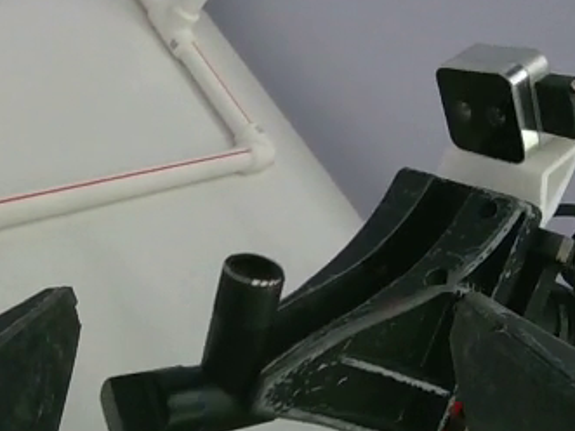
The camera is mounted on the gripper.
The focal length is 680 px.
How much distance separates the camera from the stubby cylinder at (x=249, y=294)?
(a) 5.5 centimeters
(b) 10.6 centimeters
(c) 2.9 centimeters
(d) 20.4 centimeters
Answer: (d) 20.4 centimeters
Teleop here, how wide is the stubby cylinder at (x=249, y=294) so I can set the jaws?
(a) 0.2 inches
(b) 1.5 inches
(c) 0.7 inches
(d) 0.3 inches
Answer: (c) 0.7 inches
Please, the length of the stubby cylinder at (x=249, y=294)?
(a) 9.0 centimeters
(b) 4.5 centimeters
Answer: (b) 4.5 centimeters
